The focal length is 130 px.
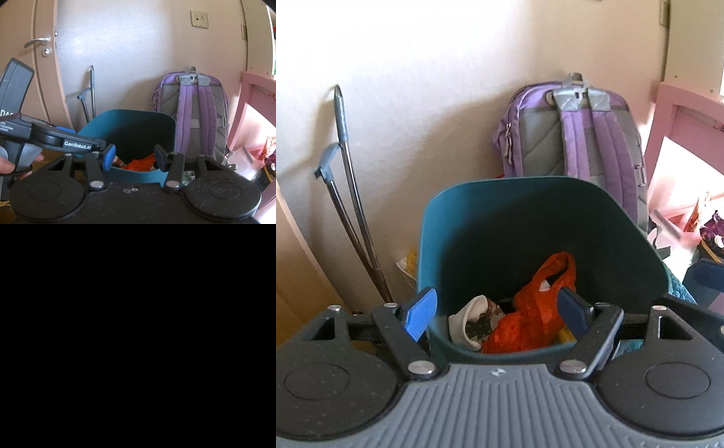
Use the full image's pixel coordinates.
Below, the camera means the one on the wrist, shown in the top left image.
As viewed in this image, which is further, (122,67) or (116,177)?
(122,67)

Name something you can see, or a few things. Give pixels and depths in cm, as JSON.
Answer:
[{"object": "purple backpack", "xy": [193, 110], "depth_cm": 47.6}]

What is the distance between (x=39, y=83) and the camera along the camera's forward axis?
1.748 feet

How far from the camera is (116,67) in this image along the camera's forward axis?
58.7 cm

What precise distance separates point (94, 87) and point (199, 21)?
0.633 meters

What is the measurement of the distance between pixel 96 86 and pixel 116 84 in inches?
4.38

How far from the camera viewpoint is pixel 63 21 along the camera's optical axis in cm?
47.7

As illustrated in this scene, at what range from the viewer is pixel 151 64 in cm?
55.8

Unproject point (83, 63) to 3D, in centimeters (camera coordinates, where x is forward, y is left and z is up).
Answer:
(59.2, 27.2, 28.7)

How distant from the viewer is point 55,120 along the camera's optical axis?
0.636 m

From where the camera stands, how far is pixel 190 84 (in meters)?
0.485

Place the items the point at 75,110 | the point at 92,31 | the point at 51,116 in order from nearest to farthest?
the point at 92,31 → the point at 51,116 → the point at 75,110

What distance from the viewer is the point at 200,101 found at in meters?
0.469

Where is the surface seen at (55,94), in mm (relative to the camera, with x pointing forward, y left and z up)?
(567, 418, 121)

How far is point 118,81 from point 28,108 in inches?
23.09

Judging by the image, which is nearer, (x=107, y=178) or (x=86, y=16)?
(x=107, y=178)

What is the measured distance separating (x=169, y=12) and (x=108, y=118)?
1.783 feet

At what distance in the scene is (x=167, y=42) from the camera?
1.635 ft
